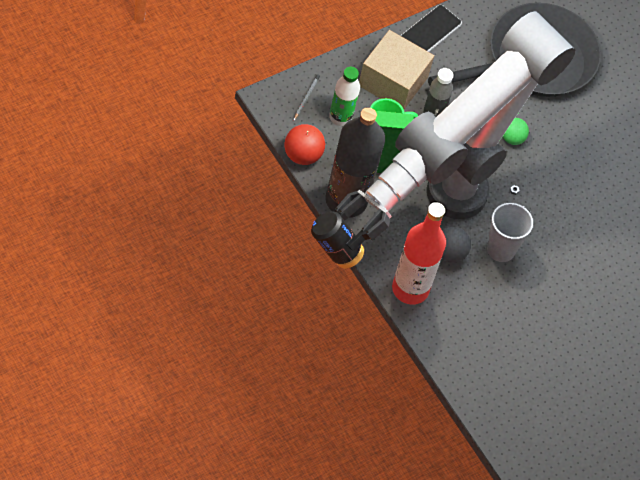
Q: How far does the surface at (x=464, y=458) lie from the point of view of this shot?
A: 496 centimeters.
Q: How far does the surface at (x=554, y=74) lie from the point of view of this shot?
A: 407 centimeters.
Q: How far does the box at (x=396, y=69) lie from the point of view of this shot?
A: 442 centimeters.
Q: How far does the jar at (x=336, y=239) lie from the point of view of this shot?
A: 404 centimeters.
